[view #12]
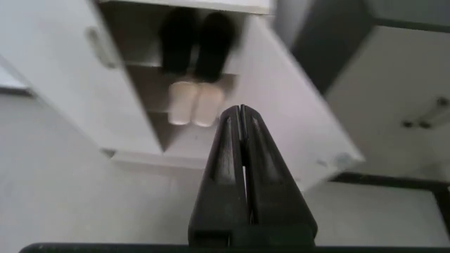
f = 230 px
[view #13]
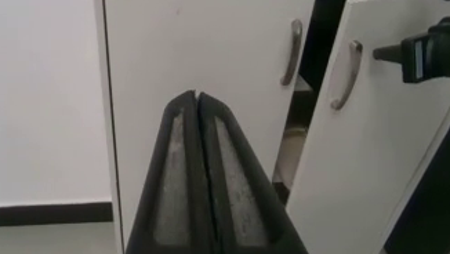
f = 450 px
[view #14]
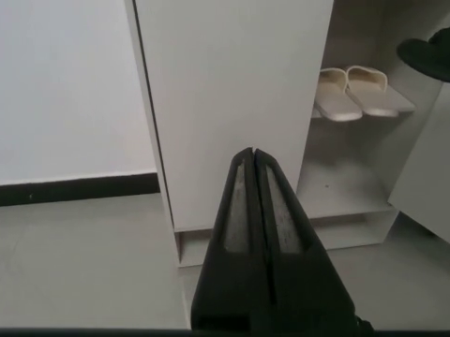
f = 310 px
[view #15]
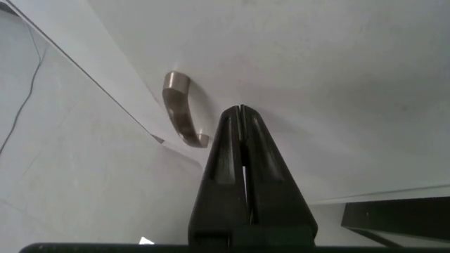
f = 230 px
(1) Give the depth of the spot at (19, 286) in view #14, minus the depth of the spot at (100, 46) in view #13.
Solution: 19 cm
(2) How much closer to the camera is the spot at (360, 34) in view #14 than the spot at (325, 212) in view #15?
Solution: 12 cm
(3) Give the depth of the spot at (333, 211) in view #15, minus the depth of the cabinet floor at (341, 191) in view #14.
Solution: 11 cm
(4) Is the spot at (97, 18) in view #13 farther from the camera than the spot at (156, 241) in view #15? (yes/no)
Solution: no
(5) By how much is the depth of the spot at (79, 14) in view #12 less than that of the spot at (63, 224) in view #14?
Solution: 40 cm
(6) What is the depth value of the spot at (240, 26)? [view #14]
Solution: 38 cm
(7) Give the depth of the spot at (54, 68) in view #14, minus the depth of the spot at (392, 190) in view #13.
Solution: -15 cm
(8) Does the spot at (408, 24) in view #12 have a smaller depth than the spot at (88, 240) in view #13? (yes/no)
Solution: yes
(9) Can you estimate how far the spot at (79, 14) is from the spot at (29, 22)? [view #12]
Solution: 12 cm
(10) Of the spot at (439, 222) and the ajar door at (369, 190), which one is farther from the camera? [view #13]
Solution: the spot at (439, 222)
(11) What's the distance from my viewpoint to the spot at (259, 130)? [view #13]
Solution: 66 cm
